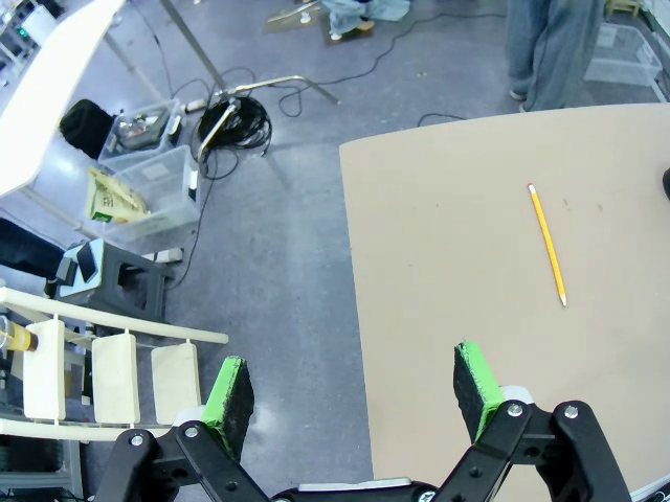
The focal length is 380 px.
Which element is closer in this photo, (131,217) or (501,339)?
(501,339)

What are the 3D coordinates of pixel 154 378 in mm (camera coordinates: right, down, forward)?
(-683, 465, 1279)

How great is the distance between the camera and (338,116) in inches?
68.63

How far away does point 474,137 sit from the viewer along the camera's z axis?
0.539m

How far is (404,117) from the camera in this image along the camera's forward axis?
1.645 meters

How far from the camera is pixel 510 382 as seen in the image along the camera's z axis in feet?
1.343

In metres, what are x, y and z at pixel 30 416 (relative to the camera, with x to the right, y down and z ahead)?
(-0.911, 0.484, 0.798)

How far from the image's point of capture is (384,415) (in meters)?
0.433

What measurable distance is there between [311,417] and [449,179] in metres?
1.060

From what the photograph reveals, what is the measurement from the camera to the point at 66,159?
7.655 ft

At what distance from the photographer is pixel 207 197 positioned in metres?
1.769

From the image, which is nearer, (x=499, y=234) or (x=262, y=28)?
(x=499, y=234)

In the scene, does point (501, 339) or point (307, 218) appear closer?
point (501, 339)

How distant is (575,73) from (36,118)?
1.952 m

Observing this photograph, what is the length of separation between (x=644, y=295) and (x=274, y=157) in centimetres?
161.9

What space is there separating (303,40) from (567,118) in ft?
6.389

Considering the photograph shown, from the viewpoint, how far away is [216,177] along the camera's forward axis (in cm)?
180.2

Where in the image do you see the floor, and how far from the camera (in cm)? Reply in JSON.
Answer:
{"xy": [263, 209], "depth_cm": 165.3}
